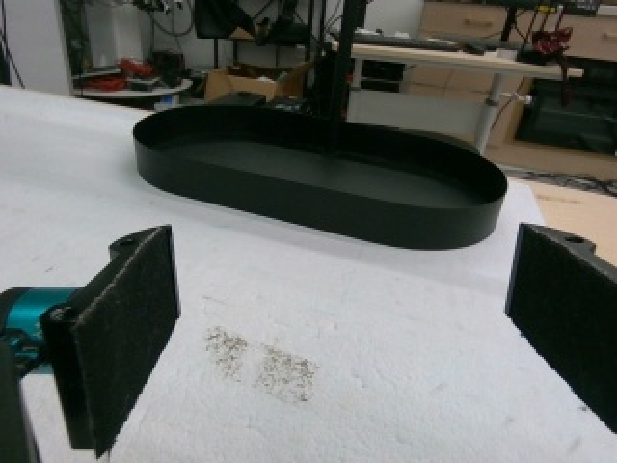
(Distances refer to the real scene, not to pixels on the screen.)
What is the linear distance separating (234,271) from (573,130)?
2.531 m

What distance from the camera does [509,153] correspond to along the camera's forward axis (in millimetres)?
2338

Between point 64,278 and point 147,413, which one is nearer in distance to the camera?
point 147,413

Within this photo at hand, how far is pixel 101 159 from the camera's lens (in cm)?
34.7

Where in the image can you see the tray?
[315,182]

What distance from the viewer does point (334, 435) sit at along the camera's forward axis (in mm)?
148

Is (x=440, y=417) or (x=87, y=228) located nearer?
(x=440, y=417)

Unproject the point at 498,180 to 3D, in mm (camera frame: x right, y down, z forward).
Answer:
(141, -38, 315)

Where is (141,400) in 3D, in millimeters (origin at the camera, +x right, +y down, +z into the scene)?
(-61, 62, 151)

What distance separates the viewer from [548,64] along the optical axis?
1.339m

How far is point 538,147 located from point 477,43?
100.0cm

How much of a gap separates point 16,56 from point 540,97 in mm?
2381

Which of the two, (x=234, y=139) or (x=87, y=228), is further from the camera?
(x=234, y=139)

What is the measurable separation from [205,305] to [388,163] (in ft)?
0.808

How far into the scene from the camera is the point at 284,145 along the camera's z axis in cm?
40.7

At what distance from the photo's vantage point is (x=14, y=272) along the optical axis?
0.682 feet

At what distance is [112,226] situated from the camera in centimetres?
25.4

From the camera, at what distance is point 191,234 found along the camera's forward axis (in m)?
0.255
